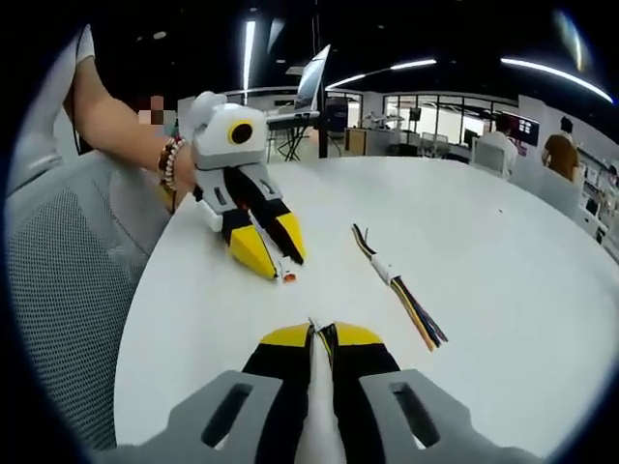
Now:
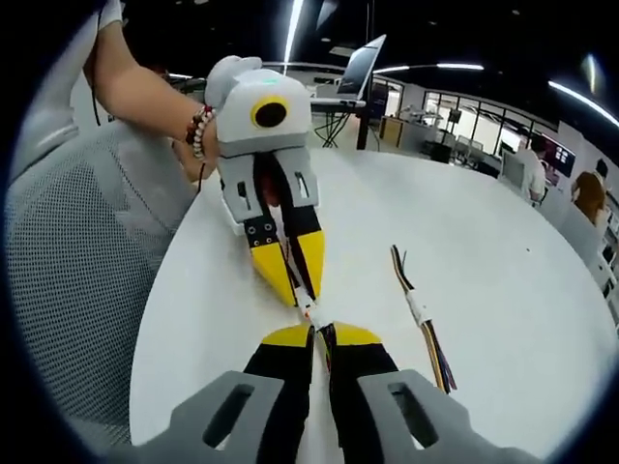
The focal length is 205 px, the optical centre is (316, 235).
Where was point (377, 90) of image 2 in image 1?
[337, 103]
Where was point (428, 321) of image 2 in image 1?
[397, 277]
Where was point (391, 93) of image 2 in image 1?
[350, 104]
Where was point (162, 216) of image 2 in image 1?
[140, 239]
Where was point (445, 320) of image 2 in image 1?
[417, 277]
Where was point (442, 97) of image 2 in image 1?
[401, 98]
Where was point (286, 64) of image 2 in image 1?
[246, 91]
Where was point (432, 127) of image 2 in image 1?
[395, 129]
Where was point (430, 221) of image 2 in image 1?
[391, 202]
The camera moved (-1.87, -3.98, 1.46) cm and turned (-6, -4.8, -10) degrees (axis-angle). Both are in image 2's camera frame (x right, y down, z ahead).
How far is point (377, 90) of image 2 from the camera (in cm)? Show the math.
Same point in image 1: (337, 103)
Lens distortion: too large to triangulate
Depth by eye ~ 461.6 cm
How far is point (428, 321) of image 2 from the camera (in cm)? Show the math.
Same point in image 1: (397, 277)
Lens distortion: too large to triangulate
Depth by eye ~ 14.0 cm
